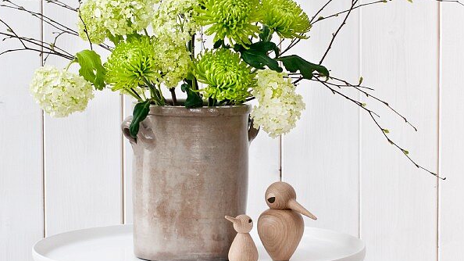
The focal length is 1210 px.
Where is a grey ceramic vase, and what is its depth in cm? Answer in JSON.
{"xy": [188, 181], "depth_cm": 174.1}
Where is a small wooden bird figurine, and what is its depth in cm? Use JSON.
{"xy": [281, 222], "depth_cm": 175.7}
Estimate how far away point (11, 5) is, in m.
2.10
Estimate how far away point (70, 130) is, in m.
2.13
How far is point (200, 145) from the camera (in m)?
1.74
